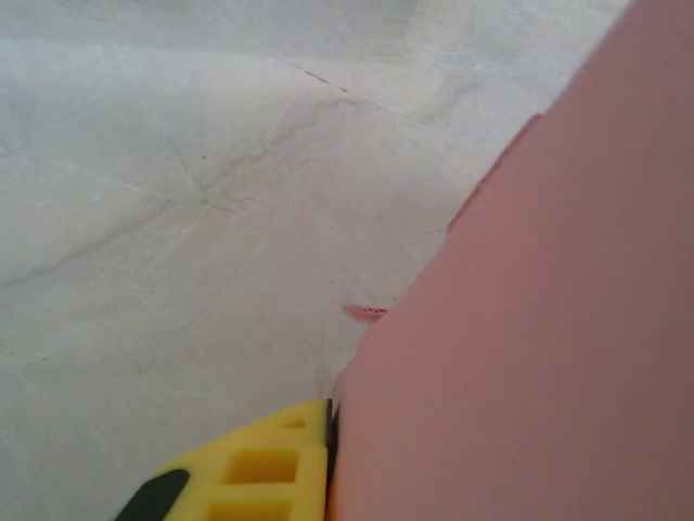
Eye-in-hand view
Input: Could you check if the spot at pixel (117, 91) is closer to the camera than 0.27 meters?
Output: Yep
Input: Could you check if the spot at pixel (233, 327) is closer to the camera than 0.06 meters?
Output: Nope
Input: Could you check if the spot at pixel (343, 361) is closer to the camera than 0.05 meters?
Output: Nope
Input: Could you check if the spot at pixel (331, 334) is closer to the camera than 0.07 meters?
Output: Nope
Input: Could you check if the spot at pixel (437, 197) is closer to the camera than 0.3 meters?
Output: Yep
Input: Could you check if the spot at pixel (74, 144) is closer to the camera than 0.065 meters?
Output: Nope
